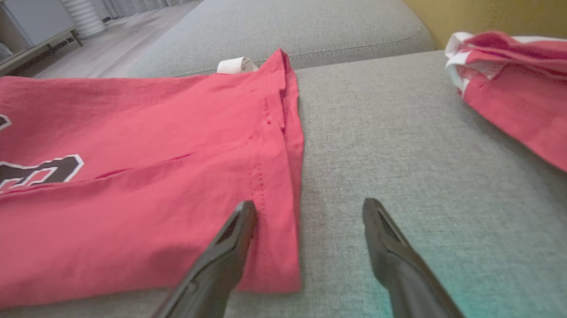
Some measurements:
the spot at pixel (533, 46) observed depth - 4.3 in
depth order the spot at pixel (419, 56) vs the garment located at (122, 198) - farther - the spot at pixel (419, 56)
depth reading for the spot at pixel (547, 141) - 3.9 in
closer one (the spot at pixel (552, 208), the spot at pixel (198, 278)) - the spot at pixel (198, 278)
farther from camera (the spot at pixel (32, 0) vs the spot at pixel (267, 295)) - the spot at pixel (32, 0)
true distance the garment located at (122, 198) to the spot at pixel (552, 208) - 8.0 in
the spot at pixel (198, 278) → the spot at pixel (533, 46) length - 6.4 in
